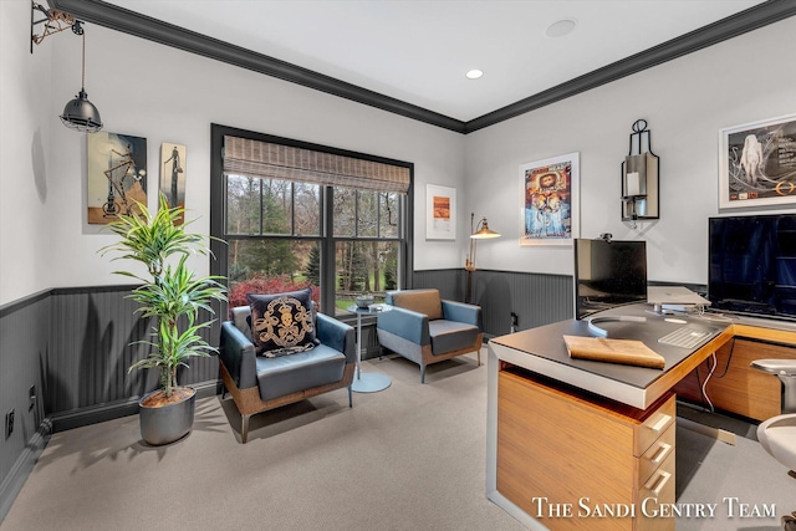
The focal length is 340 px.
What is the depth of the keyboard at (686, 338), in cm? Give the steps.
Edges: (658, 341), (714, 335)
True size: about 28.6 cm
Size in pixels = sqrt((714 - 658)^2 + (341 - 335)^2) = 56 px
Distance = focal length * true size / size in pixels = 340 * 28.6 / 56 = 173.6 cm
